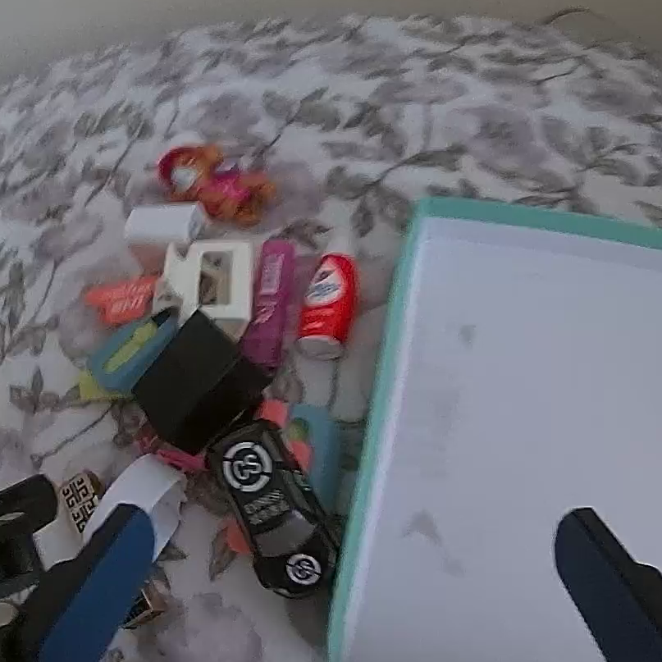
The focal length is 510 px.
Work out whether the shallow teal-rimmed tray or the red tube is the more distant one.
=> The red tube, it's more distant.
how wide is the red tube, more than 40 mm?
=> No
please estimate depth for the black toy car
I need it in millimeters. Roughly is fine.
=> The camera is 175 mm from the black toy car.
